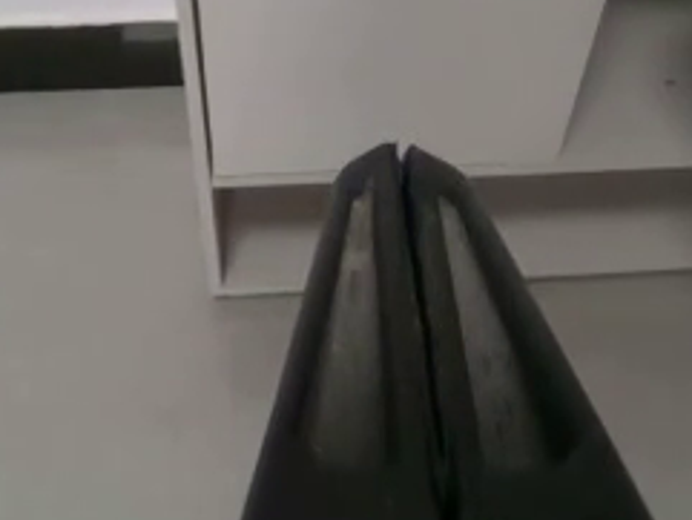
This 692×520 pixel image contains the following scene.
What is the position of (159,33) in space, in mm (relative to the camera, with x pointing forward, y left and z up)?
(715, 146, 177)

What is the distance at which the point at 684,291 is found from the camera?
0.676 meters

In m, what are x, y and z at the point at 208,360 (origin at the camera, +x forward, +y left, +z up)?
(0.615, 0.091, -0.065)

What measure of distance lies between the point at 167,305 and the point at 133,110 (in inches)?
7.23

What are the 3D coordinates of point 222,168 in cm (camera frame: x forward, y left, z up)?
(53.9, 7.2, 5.4)

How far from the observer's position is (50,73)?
727 millimetres

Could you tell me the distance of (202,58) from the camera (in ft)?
1.573

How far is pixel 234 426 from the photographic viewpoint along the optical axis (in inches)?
23.19

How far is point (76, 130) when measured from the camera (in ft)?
2.361

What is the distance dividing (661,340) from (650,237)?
83 millimetres

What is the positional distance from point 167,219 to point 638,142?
329 millimetres

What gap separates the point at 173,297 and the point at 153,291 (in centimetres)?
1.5

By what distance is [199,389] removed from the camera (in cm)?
60.4

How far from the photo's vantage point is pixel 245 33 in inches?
18.34

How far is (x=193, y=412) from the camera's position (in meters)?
0.594

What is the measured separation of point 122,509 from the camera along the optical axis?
1.817 feet

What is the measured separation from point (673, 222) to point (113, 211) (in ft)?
1.354
